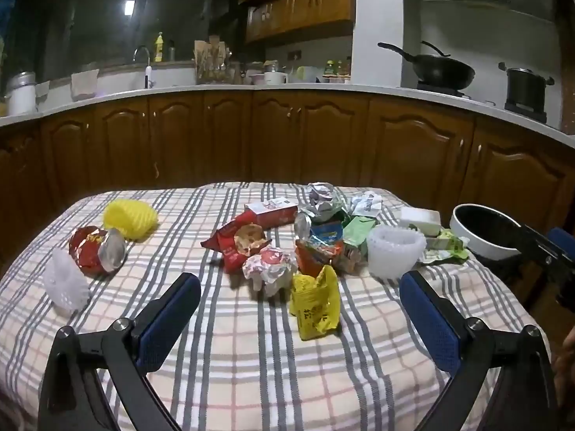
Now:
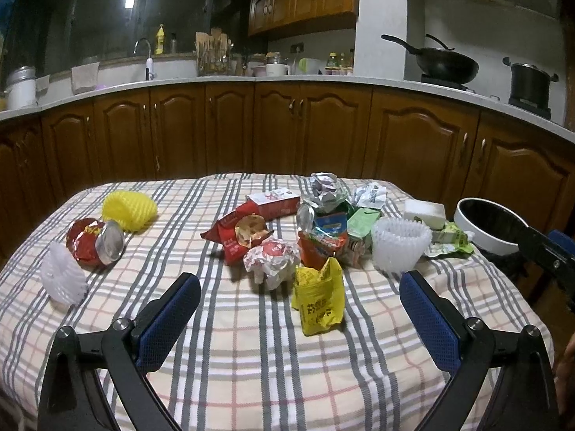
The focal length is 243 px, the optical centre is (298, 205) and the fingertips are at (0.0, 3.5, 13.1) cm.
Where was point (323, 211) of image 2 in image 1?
[320, 220]
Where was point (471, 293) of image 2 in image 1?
[466, 298]
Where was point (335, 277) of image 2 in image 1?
[331, 284]
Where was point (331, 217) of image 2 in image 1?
[327, 226]
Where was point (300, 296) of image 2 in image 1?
[297, 302]
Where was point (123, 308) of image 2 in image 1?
[125, 314]
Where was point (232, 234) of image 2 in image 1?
[231, 243]
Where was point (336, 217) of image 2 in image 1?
[332, 225]
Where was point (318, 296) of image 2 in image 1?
[314, 301]
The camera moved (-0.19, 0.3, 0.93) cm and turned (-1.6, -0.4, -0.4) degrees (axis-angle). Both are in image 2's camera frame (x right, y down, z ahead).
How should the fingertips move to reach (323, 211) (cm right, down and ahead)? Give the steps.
Match in image 1: (320, 220)
Lens distortion: small
Corrected for the turn = (320, 220) rotated by (1.6, 0.4, 0.4) degrees = (322, 213)
Parallax in y = 213 - 211 = 2 px, too small to triangulate
Depth by eye ≈ 34.6 cm
Right of the camera = (x - centre x) * depth / focal length = (323 - 298) * 34.6 / 243 = 3.6 cm
Down from the camera = (y - centre y) * depth / focal length = (211 - 205) * 34.6 / 243 = 0.9 cm
Offset = (right, down, depth) - fingertips = (3.6, 0.9, 34.6) - (0.0, 3.5, 13.1) = (3.6, -2.6, 21.5) cm
Between the fingers? no
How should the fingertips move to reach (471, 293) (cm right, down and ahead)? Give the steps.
Match in image 1: (466, 298)
Lens distortion: too large to triangulate
Depth by eye ≈ 24.3 cm
Right of the camera ≈ 22.7 cm
Down from the camera ≈ 11.7 cm
Offset = (right, down, depth) - fingertips = (22.7, 11.7, 24.3) - (0.0, 3.5, 13.1) = (22.7, 8.2, 11.2) cm
Between the fingers? no
